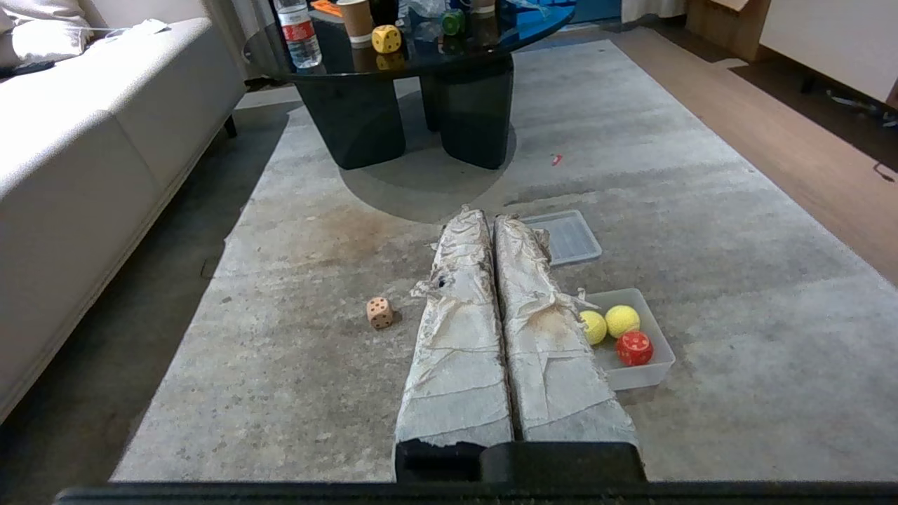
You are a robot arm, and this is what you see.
### Would the red die at (634, 344) be cut away before the middle if you cropped the photo bit by bit from its left side?
no

### In top-left-origin pixel coordinates, is the y of the yellow die at (384, 36) minus the y of the red die at (634, 344) positive or negative?
negative

### In standard pixel coordinates, does the red die at (634, 344) have a smaller x-coordinate than the yellow die at (384, 36)?
no

